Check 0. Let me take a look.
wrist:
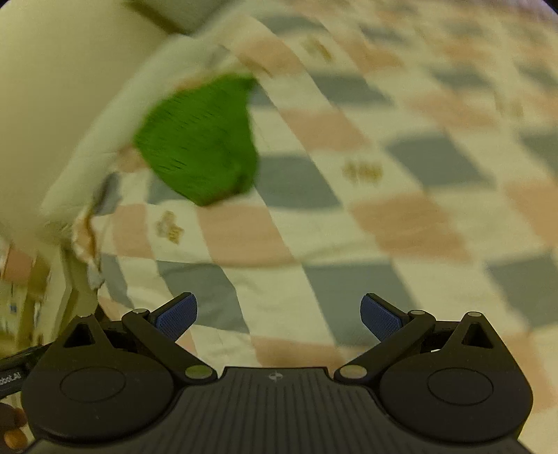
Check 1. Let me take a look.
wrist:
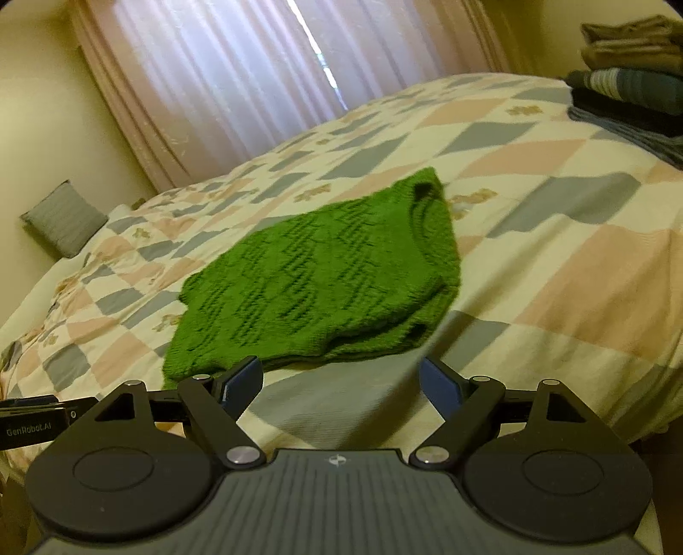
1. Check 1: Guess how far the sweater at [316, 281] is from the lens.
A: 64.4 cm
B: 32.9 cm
B: 32.9 cm
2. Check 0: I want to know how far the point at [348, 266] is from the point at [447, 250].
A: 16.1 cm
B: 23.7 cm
A: 16.1 cm
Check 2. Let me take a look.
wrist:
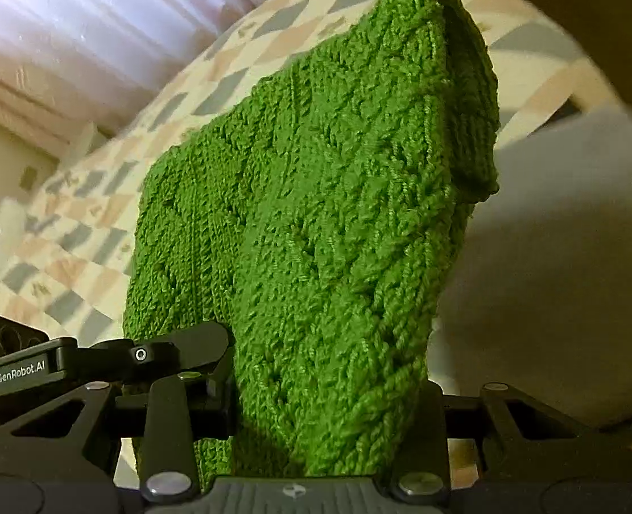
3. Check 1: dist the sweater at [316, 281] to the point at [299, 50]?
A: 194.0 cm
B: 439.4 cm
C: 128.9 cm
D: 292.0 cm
A: 194.0 cm
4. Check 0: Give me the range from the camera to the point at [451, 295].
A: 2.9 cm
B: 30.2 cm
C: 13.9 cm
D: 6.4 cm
B: 30.2 cm
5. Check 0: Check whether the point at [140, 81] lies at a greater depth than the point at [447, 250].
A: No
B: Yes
B: Yes
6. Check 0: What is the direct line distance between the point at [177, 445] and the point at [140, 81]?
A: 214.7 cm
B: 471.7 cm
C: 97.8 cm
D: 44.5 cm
C: 97.8 cm
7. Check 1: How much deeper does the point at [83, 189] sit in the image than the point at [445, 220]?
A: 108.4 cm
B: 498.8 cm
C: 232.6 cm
A: 108.4 cm
